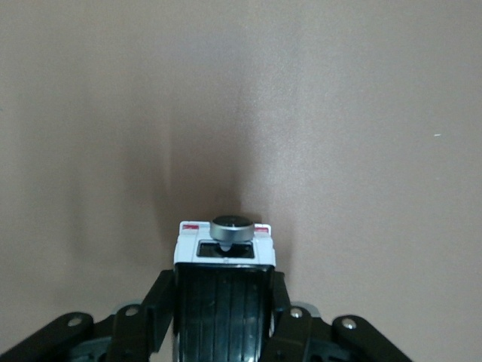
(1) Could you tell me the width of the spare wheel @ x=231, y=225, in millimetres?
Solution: 20 mm.
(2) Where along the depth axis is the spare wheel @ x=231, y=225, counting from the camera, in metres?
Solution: 0.14 m.
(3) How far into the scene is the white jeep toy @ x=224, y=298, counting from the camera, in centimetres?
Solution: 13 cm.
